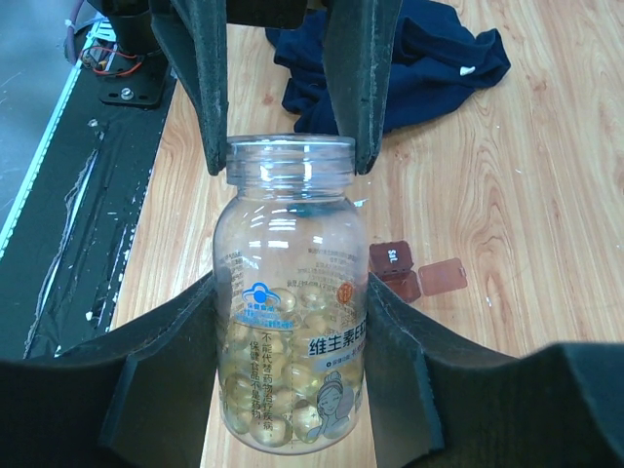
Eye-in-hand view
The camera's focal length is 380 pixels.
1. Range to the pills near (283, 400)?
Its depth is about 4.2 in.
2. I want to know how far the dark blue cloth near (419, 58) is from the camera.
Roughly 16.5 in from the viewpoint.
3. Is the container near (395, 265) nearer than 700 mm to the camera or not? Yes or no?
yes
